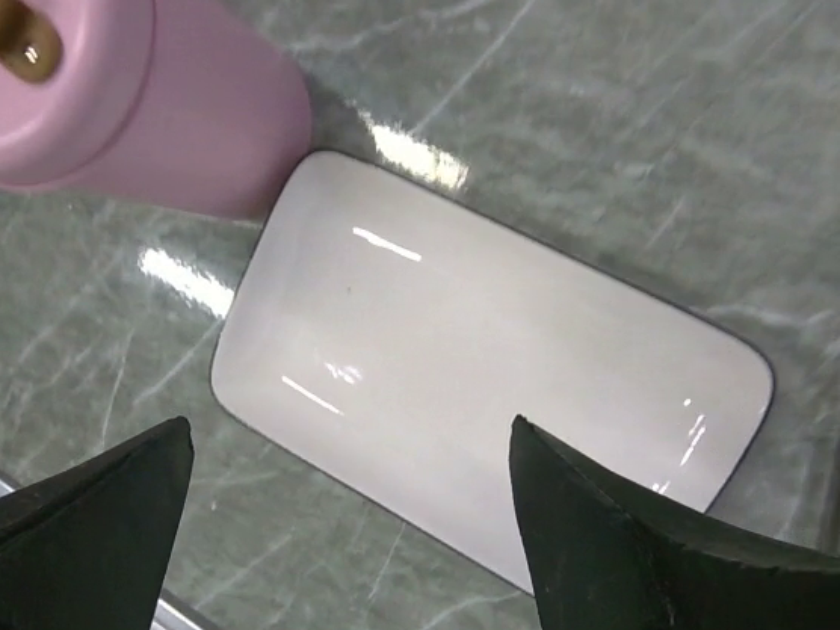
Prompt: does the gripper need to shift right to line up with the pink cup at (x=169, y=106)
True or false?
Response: False.

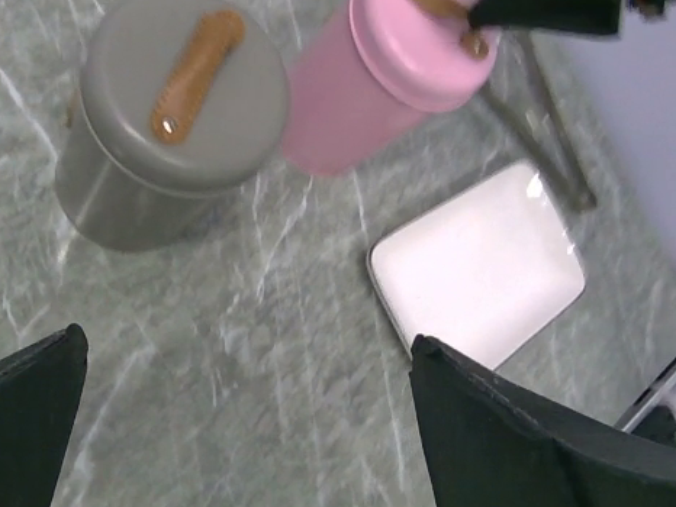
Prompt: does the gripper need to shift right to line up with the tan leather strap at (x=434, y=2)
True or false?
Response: True.

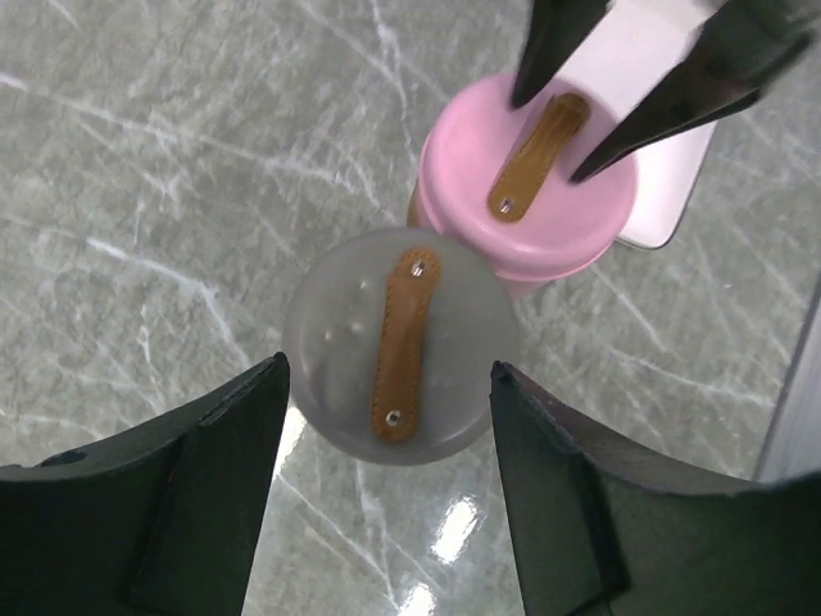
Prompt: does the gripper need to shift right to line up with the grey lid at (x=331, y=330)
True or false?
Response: False.

